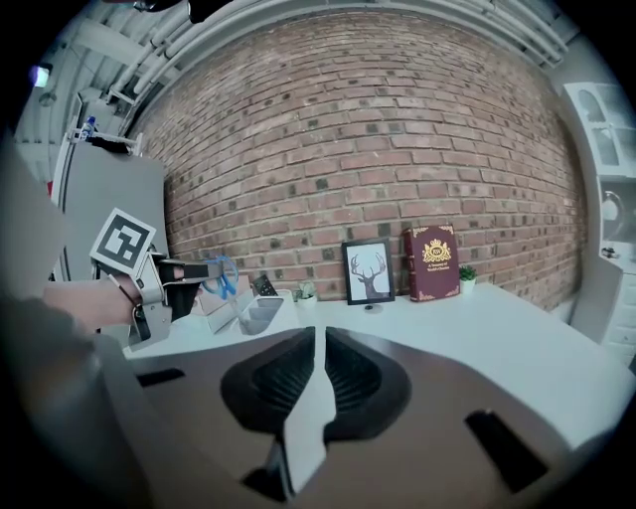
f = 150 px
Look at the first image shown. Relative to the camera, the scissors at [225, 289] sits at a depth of 23.9 cm.
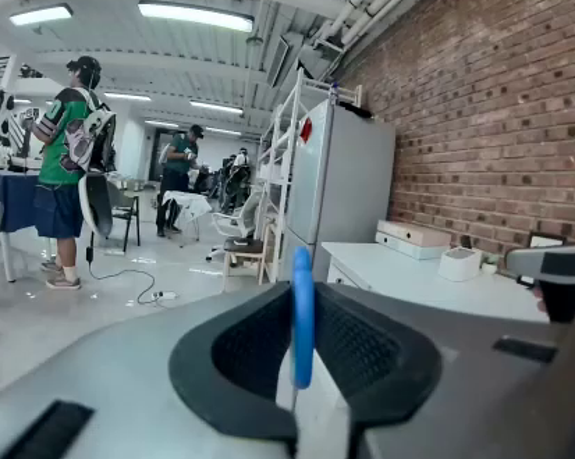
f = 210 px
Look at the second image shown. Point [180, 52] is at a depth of 245.8 cm.
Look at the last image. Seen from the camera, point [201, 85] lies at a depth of 340.0 cm.
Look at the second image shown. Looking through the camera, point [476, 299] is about 49.5 cm away.
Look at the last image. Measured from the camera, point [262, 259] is 182.4 cm away.
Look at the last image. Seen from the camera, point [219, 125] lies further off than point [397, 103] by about 268.4 cm.
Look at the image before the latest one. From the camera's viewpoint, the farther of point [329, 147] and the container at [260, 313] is point [329, 147].
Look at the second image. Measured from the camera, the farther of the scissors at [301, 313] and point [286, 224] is point [286, 224].
